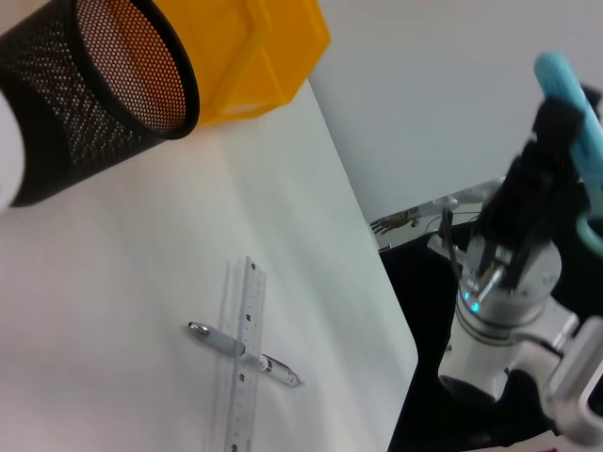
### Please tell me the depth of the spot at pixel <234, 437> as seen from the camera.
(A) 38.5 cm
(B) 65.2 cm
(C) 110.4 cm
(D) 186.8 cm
A

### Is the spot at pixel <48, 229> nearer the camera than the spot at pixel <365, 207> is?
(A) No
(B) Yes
B

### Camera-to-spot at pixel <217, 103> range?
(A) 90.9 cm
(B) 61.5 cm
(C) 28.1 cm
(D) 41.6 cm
D

